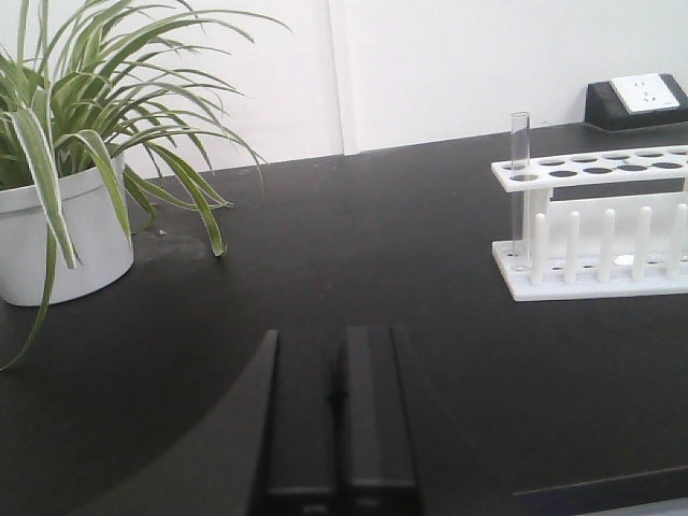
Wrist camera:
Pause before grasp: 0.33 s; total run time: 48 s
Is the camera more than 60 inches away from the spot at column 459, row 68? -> no
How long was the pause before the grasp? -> 0.33 s
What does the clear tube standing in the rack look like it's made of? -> Clear glass or plastic
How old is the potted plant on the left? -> I can't tell the plant's age from a photo.
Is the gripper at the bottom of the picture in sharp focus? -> No, it's blurry.
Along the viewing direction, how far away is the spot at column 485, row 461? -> 12.0 inches
